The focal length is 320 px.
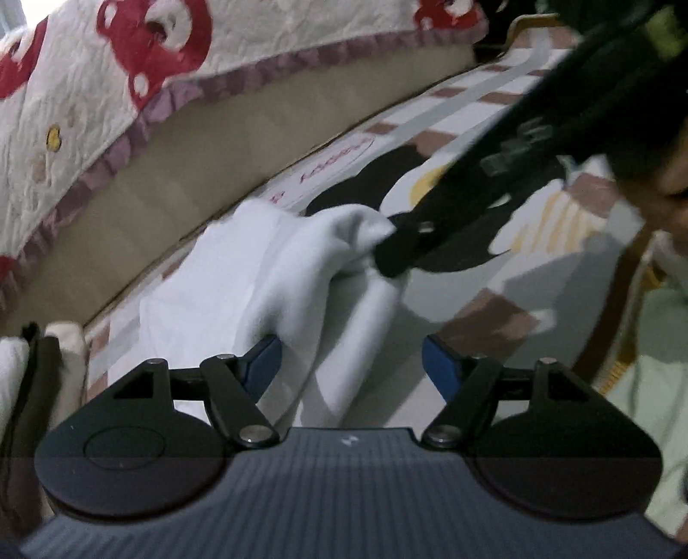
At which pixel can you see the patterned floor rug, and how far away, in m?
[486, 318], 0.231 m

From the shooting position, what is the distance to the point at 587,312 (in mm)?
196

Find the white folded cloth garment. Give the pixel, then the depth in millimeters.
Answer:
[275,275], 152 millimeters

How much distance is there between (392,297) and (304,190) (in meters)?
0.324

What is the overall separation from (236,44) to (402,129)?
31.5 centimetres

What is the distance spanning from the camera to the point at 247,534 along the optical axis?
0.114 ft

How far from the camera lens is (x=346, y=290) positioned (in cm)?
17.0

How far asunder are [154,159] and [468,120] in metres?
0.524

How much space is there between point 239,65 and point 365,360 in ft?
1.610

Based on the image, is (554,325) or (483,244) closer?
(554,325)

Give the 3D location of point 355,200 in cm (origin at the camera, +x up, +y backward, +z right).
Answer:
(8.4, -39.6, 1.1)

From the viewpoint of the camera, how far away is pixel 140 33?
0.304 metres

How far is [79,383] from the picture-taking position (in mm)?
317

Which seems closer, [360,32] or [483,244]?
[483,244]

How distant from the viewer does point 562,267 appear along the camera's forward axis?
0.765 feet

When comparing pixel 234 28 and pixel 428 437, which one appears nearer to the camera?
pixel 428 437

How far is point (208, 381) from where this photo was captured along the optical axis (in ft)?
0.275

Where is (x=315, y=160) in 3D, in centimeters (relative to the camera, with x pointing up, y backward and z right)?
(18.0, -52.1, -5.1)

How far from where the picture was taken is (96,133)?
359 mm
